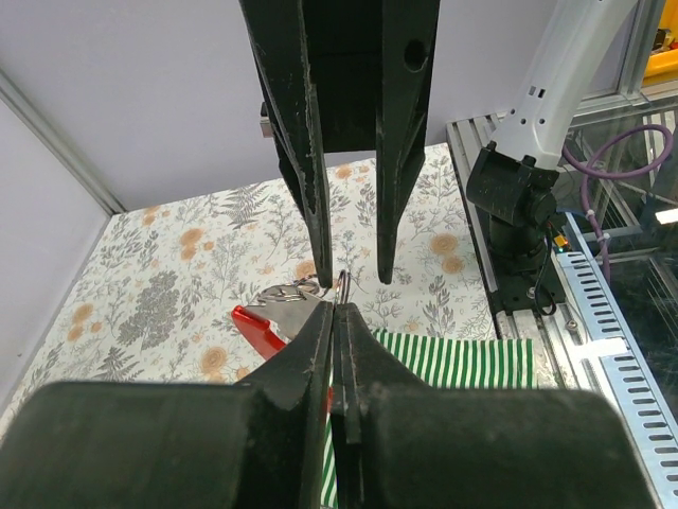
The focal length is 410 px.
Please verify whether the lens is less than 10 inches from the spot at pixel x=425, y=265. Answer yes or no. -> No
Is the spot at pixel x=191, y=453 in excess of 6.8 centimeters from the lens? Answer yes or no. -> No
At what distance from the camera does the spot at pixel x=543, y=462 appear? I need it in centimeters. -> 3 centimeters
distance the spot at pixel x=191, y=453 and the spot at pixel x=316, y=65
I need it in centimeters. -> 16 centimeters
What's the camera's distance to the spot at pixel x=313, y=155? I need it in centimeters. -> 15 centimeters
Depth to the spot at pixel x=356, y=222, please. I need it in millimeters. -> 659 millimeters
